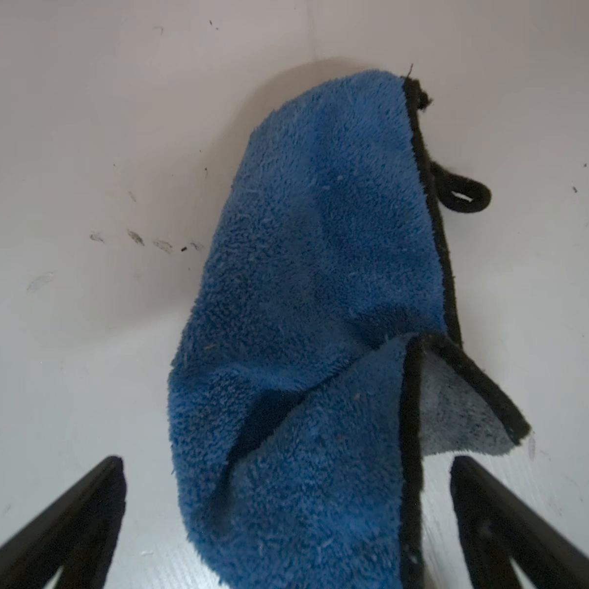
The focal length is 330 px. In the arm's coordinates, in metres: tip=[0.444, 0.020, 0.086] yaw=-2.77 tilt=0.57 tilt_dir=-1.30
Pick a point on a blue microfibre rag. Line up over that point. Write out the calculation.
Blue microfibre rag: at (325, 379)
Spot straight below the gripper: (283, 447)
Offset right in the image ~ 0.018 m
Offset up in the image ~ 0.021 m
Image right, in the arm's axes = (cos(yaw), sin(yaw)) = (cos(-2.77), sin(-2.77)) = (-0.932, -0.363)
Image up, in the arm's axes = (-sin(yaw), cos(yaw)) = (0.363, -0.932)
Move = offset right * image right + offset up * image up = 0.018 * (-0.932, -0.363) + 0.021 * (0.363, -0.932) = (-0.009, -0.026) m
New position = tip + move = (0.444, 0.020) + (-0.009, -0.026) = (0.435, -0.006) m
Length of the move = sqrt((-0.009)**2 + (-0.026)**2) = 0.028 m
Lined up before moving (within 0.02 m)? 0.028 >= 0.02, so no
